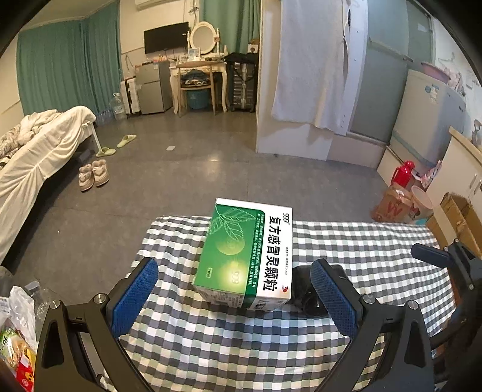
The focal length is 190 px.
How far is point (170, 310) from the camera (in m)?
0.17
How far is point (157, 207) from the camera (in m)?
0.99
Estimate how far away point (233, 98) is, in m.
2.13
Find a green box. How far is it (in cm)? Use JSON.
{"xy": [245, 267], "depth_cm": 13.7}
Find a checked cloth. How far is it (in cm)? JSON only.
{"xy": [184, 343], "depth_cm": 14.7}
